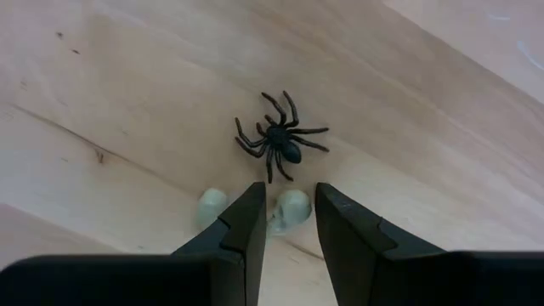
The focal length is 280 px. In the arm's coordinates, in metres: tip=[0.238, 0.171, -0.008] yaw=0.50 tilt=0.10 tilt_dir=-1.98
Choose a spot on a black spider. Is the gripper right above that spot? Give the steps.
Black spider: pixel (281, 139)
Where the gripper would land: (297, 197)
Offset right in the picture ≈ -0.007 m
Offset up in the picture ≈ 0.025 m
Picture right, in the arm's axes = (cos(yaw), sin(yaw)) = (cos(0.50), sin(0.50)) = (0.878, 0.479)
Picture up, in the arm's axes = (-sin(yaw), cos(yaw)) = (-0.479, 0.878)
Move = offset right × picture right + offset up × picture up = -0.007 × (0.878, 0.479) + 0.025 × (-0.479, 0.878) = (-0.018, 0.019) m
New position = tip + move = (0.238, 0.171) + (-0.018, 0.019) = (0.220, 0.190) m
Distance to move = √((-0.018)² + 0.019²) = 0.026 m
Lined up (within 0.02 m)? 0.026 ≥ 0.02, so no
